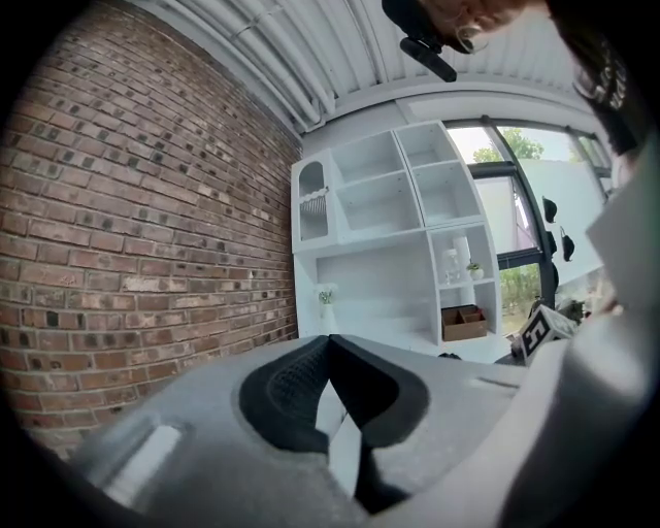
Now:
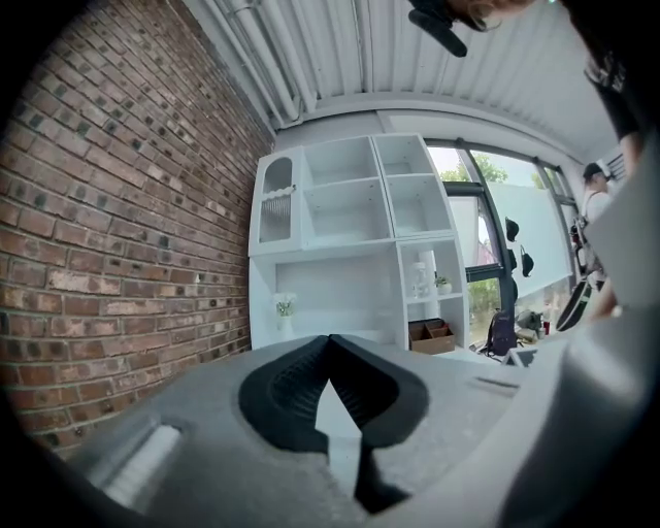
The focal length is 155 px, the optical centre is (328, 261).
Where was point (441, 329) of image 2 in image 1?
[474, 314]
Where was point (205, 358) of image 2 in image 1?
[258, 342]
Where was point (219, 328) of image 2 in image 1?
[270, 316]
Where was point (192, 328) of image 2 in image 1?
[247, 316]
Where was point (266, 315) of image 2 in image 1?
[310, 303]
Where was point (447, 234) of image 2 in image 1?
[476, 220]
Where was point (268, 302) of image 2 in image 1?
[312, 292]
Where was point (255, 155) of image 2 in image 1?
[286, 161]
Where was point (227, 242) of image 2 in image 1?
[273, 243]
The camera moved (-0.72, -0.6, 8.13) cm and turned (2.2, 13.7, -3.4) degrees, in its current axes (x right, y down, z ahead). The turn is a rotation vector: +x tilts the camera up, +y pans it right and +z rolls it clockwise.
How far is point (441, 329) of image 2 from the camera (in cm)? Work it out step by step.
Match in image 1: (474, 314)
Lens distortion: too large to triangulate
Depth by eye ≈ 55.9 cm
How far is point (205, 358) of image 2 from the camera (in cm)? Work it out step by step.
Match in image 1: (258, 342)
Lens distortion: too large to triangulate
Depth by eye ≈ 50.7 cm
